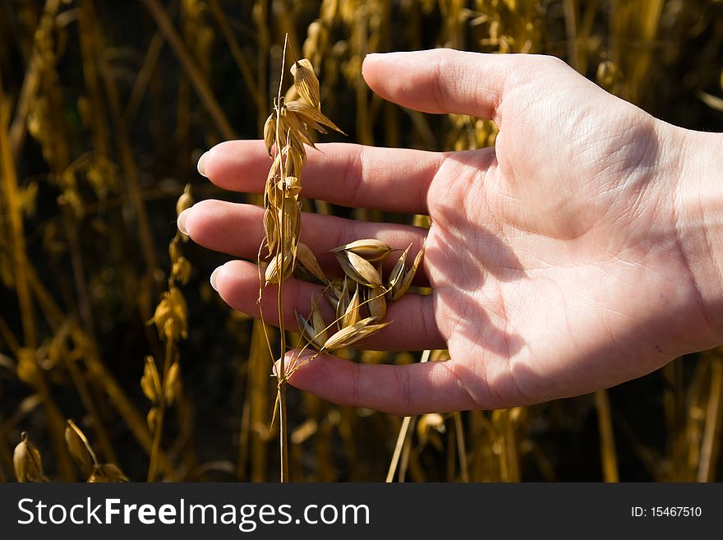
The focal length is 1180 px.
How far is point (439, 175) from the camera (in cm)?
50.8
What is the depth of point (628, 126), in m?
0.464
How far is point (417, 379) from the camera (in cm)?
47.8
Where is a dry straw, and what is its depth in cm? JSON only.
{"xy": [292, 251], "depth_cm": 39.8}
